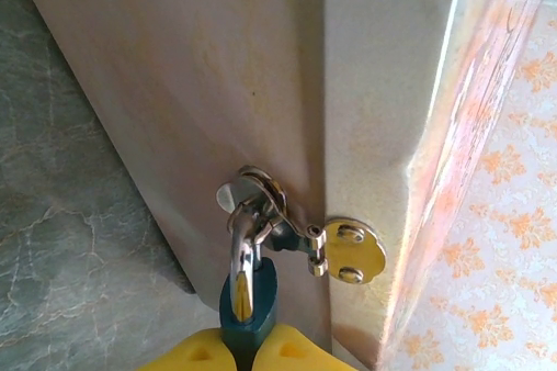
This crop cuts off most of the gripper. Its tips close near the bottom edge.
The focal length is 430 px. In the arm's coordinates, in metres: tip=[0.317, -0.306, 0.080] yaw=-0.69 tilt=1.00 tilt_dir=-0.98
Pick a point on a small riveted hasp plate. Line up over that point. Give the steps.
Small riveted hasp plate: at (351, 249)
Where the gripper would land: (51, 237)
Error right in the image ≈ 0.016 m
Error up in the image ≈ 0.028 m, ignoring height (the point only appears below the landing spot because of the viewpoint)
Image right, in the arm's axes = (cos(yaw), sin(yaw)) = (cos(-0.69), sin(-0.69)) = (0.771, -0.637)
Image up, in the arm's axes = (-sin(yaw), cos(yaw)) = (0.637, 0.771)
Move = error right × image right + error up × image up = 0.016 × (0.771, -0.637) + 0.028 × (0.637, 0.771) = (0.030, 0.011) m
Goal = tip + move = (0.317, -0.306) + (0.030, 0.011) = (0.347, -0.295) m
Length of the move = √(0.030² + 0.011²) = 0.032 m
Lined up before moving (within 0.02 m)? 0.032 ≥ 0.02, so no
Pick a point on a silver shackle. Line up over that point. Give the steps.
Silver shackle: at (241, 249)
Where the gripper would land: (51, 237)
Error right in the image ≈ 0.005 m
Error up in the image ≈ 0.029 m, ignoring height (the point only appears below the landing spot because of the viewpoint)
Image right, in the arm's axes = (cos(yaw), sin(yaw)) = (cos(-0.69), sin(-0.69)) = (0.771, -0.637)
Image up, in the arm's axes = (-sin(yaw), cos(yaw)) = (0.637, 0.771)
Move = error right × image right + error up × image up = 0.005 × (0.771, -0.637) + 0.029 × (0.637, 0.771) = (0.022, 0.019) m
Goal = tip + move = (0.317, -0.306) + (0.022, 0.019) = (0.339, -0.287) m
Length of the move = √(0.022² + 0.019²) = 0.029 m
Lined up before moving (within 0.02 m)? 0.029 ≥ 0.02, so no
